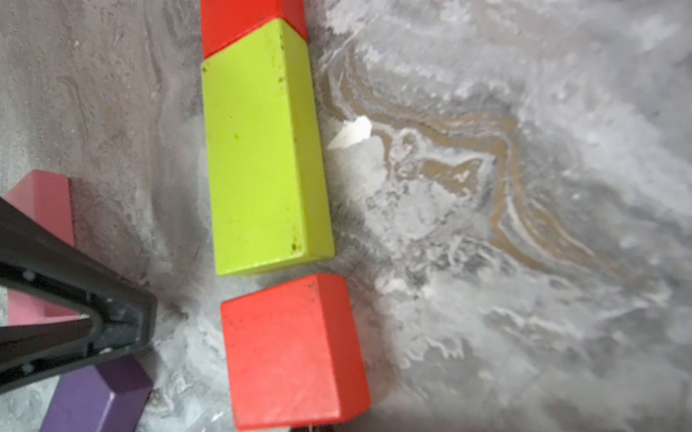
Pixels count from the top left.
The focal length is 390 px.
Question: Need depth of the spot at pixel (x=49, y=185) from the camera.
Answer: 6.2 inches

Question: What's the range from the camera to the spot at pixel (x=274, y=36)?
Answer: 4.0 inches

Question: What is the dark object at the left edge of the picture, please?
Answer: It looks like part of the robot's black gripper.

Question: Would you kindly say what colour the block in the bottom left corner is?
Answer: It is purple.

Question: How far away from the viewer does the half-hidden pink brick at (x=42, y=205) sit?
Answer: 5.9 inches

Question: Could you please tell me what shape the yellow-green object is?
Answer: It is a rectangular block that is longer than it is wide.

